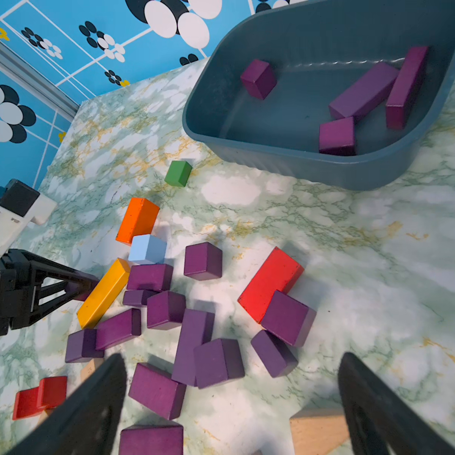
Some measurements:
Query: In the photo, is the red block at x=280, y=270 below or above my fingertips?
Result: Above.
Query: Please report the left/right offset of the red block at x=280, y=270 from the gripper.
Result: Right: 47 mm.
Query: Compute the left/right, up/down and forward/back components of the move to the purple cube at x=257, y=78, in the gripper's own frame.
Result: Right: 37 mm, up: 96 mm, forward: 286 mm.
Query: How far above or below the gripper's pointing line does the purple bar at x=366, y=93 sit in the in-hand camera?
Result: Up: 82 mm.
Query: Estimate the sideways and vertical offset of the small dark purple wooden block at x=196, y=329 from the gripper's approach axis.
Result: Left: 28 mm, down: 105 mm.
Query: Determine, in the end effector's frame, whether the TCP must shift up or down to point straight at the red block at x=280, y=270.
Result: Down.
